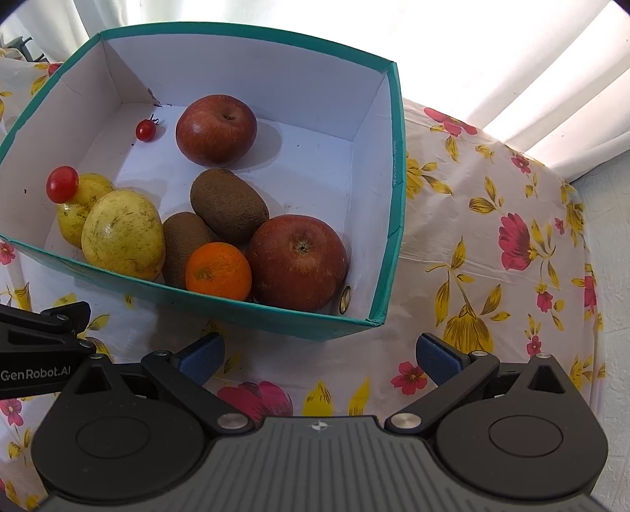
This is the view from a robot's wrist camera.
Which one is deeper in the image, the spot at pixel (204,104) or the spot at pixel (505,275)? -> The spot at pixel (505,275)
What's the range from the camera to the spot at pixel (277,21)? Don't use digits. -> Two hundred fifty-three millimetres
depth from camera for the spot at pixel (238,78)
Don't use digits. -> Two hundred twenty-two millimetres
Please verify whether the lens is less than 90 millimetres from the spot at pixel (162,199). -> No
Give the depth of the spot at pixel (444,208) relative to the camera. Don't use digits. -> Two hundred eighty-four millimetres
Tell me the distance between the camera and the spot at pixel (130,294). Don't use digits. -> One hundred ninety millimetres
